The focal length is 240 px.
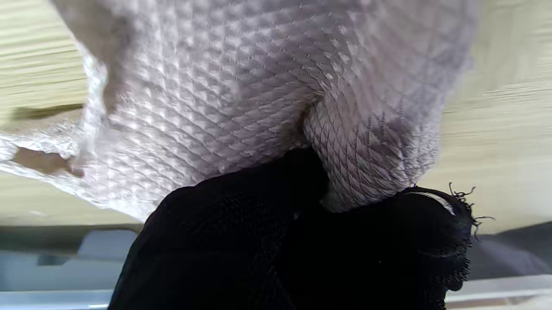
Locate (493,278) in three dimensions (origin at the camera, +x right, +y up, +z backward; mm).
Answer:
(475, -252, -488)

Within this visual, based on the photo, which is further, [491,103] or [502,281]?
[502,281]

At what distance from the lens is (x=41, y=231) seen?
0.220m

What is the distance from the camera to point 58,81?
0.075m

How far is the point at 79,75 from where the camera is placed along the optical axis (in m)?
0.077

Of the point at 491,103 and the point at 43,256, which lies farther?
the point at 43,256

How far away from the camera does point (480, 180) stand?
0.596 ft

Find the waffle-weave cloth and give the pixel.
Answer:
(241, 99)

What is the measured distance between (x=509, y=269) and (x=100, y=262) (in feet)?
2.401

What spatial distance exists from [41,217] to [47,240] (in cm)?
7.1

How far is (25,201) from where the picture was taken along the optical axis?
6.18 inches

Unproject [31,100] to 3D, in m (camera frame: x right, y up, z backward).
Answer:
(-0.082, 0.021, -0.081)

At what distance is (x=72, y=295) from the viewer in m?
0.184

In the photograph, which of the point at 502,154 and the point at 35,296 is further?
the point at 35,296

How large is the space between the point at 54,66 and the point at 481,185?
0.902ft

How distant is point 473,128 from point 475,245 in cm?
57.9

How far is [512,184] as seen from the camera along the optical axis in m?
0.197

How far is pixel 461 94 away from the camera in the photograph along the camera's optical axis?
90mm
